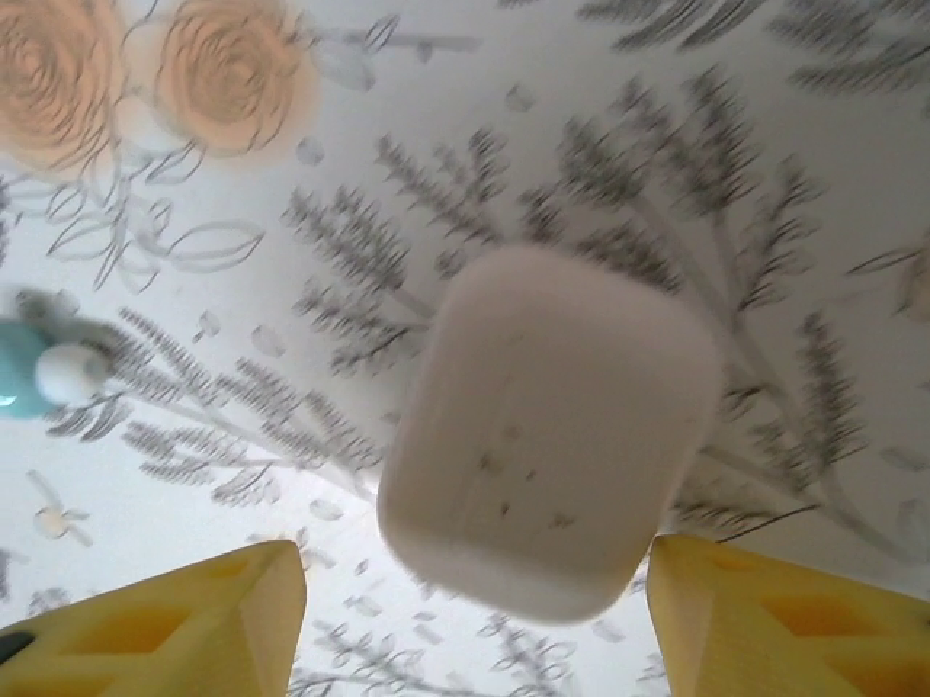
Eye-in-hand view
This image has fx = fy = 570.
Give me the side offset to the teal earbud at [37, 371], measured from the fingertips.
Left: 8.8 centimetres
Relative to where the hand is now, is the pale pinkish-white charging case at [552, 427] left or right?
Right
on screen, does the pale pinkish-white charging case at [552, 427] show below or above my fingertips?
Above
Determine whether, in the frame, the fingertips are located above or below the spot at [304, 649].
Above
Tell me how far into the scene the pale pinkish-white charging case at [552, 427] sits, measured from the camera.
8.2 centimetres
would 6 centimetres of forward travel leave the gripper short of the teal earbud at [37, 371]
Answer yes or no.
No
